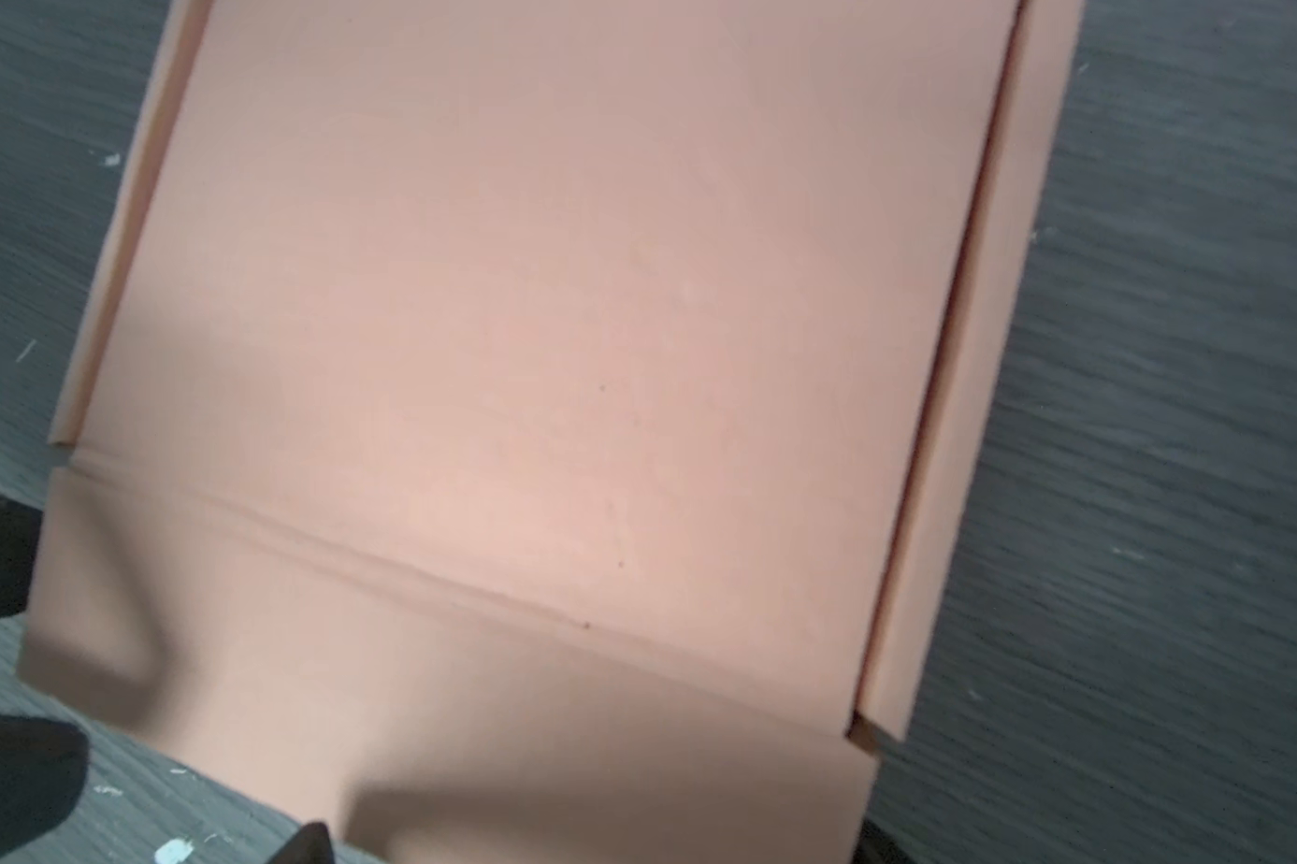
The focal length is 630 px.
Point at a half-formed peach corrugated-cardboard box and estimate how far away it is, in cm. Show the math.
Position in the image: (526, 400)
Opposite edges: (94, 288), (959, 515)
Size in pixels = √((959 - 94)² + (515 - 288)²) = 894 px
Real size ≈ 14.9 cm
Depth = focal length · real size / size in pixels = 630 · 14.9 / 894 = 10.5 cm
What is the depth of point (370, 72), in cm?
10.8
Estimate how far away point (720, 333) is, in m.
0.090
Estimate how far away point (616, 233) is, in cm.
9.5
